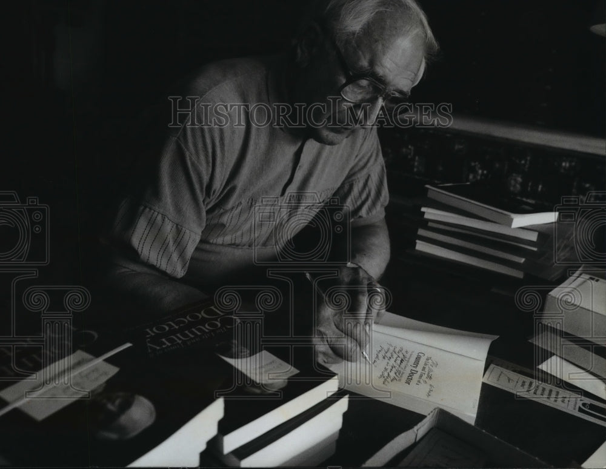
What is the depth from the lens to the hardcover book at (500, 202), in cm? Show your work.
Edge pixels: (426, 185), (556, 219)
True size across the view ≈ 31.5 cm
Size in pixels = √((556 - 426)² + (219 - 185)²) = 134 px
Focal length ≈ 510 px
Distance from the camera = focal length × true size / size in pixels = 510 × 31.5 / 134 = 119.9 cm
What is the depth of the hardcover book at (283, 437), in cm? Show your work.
Edge pixels: (227, 465), (349, 398)
True size across the view ≈ 15.0 cm
Size in pixels = √((349 - 227)² + (465 - 398)²) = 139 px
Distance from the camera = focal length × true size / size in pixels = 510 × 15.0 / 139 = 55.0 cm
